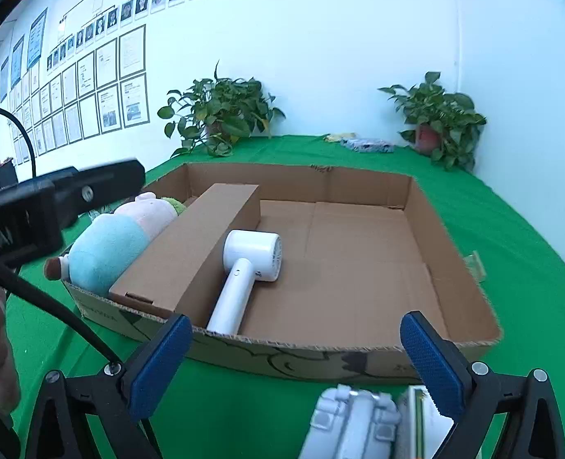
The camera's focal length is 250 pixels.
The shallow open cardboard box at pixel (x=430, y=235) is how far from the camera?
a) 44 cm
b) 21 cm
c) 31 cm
c)
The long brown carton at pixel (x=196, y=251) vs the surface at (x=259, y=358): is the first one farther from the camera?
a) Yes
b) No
a)
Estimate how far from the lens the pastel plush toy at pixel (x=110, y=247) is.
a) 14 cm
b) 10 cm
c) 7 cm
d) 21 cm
d)
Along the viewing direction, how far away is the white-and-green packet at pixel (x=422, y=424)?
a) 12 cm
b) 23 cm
a)
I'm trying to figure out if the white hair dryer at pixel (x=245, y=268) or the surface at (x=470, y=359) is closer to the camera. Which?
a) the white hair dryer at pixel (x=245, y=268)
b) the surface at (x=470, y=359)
b)
